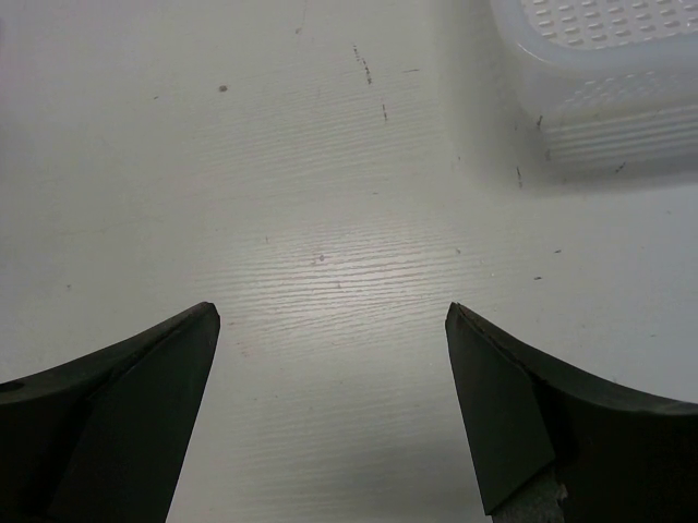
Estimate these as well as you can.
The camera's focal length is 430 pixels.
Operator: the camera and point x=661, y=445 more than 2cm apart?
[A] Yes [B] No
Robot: [A] Yes
